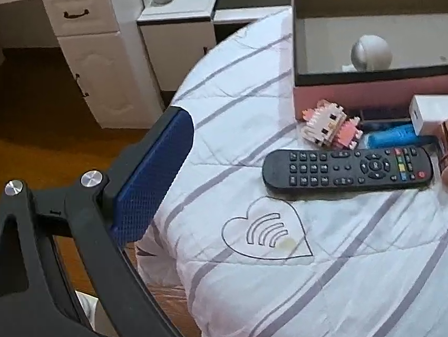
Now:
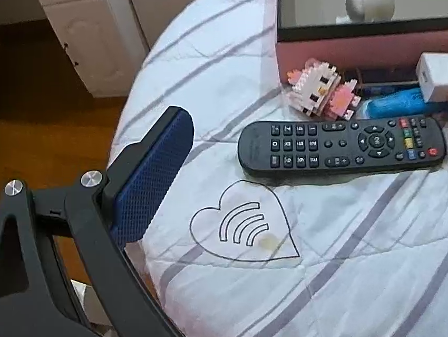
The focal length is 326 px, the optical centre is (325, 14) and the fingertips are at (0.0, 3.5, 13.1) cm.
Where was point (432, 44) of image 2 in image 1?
[423, 87]
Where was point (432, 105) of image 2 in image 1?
[421, 138]
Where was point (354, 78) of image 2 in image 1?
[357, 116]
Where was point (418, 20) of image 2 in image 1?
[411, 69]
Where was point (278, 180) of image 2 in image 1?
[295, 196]
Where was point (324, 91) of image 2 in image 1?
[333, 126]
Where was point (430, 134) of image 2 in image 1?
[420, 161]
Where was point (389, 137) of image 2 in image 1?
[385, 162]
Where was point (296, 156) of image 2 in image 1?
[310, 176]
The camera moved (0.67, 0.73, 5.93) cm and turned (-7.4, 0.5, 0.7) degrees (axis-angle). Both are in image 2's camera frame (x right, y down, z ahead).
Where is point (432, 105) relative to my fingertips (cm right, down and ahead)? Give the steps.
In image 1: (421, 138)
Lens distortion: too large to triangulate
Estimated depth ~ 24.7 cm
Right of the camera ~ 8.7 cm
Down from the camera ~ 7.4 cm
From the fingertips = (right, down, depth) - fingertips = (8.7, 7.4, 24.7) - (0.0, 3.5, 13.1) = (8.7, 3.9, 11.6) cm
Between the fingers? no
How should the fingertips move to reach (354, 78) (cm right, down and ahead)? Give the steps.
In image 1: (357, 116)
Lens distortion: small
Corrected for the turn = (357, 116) rotated by (7.4, -0.5, -0.7) degrees = (354, 71)
Shift in y = 71 - 78 = -7 px, too small to triangulate
Estimated depth ~ 27.0 cm
Right of the camera = (x - centre x) * depth / focal length = (354 - 325) * 27.0 / 326 = 2.4 cm
Down from the camera = (y - centre y) * depth / focal length = (78 - 14) * 27.0 / 326 = 5.3 cm
From the fingertips = (right, down, depth) - fingertips = (2.4, 5.3, 27.0) - (0.0, 3.5, 13.1) = (2.4, 1.8, 13.9) cm
Between the fingers? no
